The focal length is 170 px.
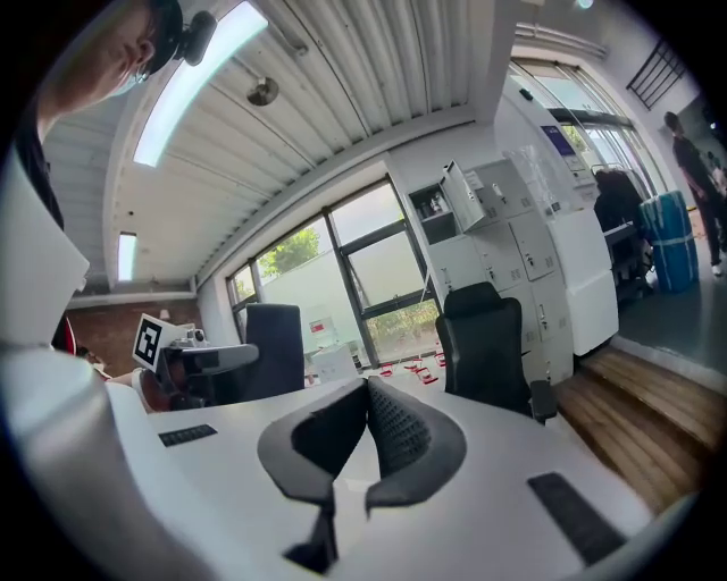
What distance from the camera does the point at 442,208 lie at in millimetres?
1203

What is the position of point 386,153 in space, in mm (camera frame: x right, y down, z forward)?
(253, -1612, 1651)

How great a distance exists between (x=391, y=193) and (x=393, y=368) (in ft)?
7.014

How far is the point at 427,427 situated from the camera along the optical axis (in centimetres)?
6.1

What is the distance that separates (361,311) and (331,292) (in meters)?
0.506

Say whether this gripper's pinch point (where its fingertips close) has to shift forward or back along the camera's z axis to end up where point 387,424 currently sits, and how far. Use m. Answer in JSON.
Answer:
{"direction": "back", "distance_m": 0.018}

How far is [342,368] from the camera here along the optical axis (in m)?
1.661

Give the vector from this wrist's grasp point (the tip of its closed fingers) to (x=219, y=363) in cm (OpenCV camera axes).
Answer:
(-17.7, 3.6, 6.4)

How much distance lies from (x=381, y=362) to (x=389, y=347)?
0.233 metres

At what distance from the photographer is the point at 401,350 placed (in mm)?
2037

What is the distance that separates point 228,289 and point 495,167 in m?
4.517

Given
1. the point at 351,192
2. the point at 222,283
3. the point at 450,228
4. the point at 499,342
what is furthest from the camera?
the point at 222,283

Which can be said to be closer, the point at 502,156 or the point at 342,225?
the point at 502,156

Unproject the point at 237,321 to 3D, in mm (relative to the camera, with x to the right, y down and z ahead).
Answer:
(-2613, 581, 3056)

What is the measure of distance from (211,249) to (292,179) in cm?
206.0

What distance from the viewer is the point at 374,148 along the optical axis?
1586 mm

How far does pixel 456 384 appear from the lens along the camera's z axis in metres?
0.921

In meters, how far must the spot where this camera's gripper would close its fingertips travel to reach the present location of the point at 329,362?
1.703

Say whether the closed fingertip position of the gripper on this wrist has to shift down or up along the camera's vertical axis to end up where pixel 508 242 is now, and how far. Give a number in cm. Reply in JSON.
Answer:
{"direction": "up", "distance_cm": 40.7}

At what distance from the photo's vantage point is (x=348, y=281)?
2.135 m

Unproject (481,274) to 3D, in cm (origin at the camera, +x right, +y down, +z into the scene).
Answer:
(78.9, -13.3, 103.5)

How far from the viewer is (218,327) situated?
2824mm

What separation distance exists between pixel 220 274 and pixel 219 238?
34.02 inches

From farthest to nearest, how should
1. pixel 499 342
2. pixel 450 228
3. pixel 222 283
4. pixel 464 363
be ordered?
pixel 222 283
pixel 450 228
pixel 464 363
pixel 499 342

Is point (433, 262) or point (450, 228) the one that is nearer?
point (433, 262)

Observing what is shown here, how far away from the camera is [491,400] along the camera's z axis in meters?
0.747
